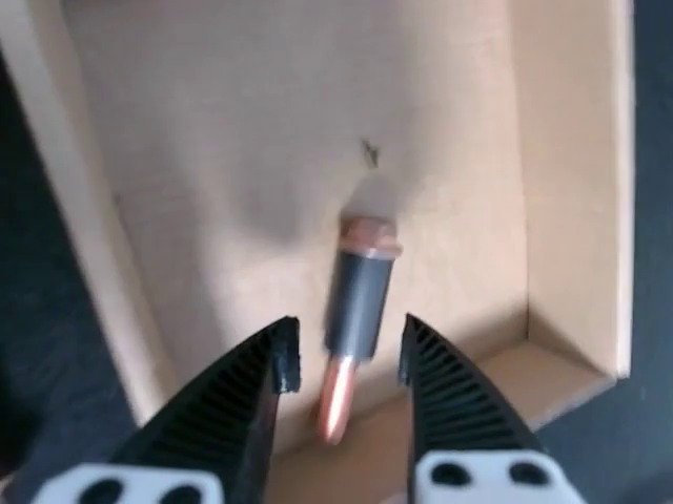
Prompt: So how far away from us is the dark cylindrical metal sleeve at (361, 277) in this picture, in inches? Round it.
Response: About 7in.

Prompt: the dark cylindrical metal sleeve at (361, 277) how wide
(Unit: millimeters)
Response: I'd put it at 18mm.

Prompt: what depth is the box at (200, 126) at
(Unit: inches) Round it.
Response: I'd estimate 5in.

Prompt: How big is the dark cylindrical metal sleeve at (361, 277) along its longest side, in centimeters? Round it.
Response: I'd put the dark cylindrical metal sleeve at (361, 277) at 4cm.

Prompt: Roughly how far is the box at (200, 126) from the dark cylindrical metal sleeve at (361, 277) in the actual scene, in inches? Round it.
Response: 3in or so.

